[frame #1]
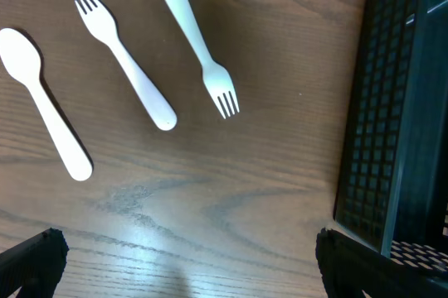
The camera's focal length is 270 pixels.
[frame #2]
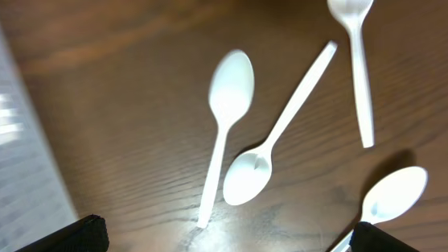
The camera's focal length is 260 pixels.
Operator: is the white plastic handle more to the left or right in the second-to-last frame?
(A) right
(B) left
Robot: B
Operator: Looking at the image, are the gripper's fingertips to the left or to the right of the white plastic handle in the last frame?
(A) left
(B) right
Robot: A
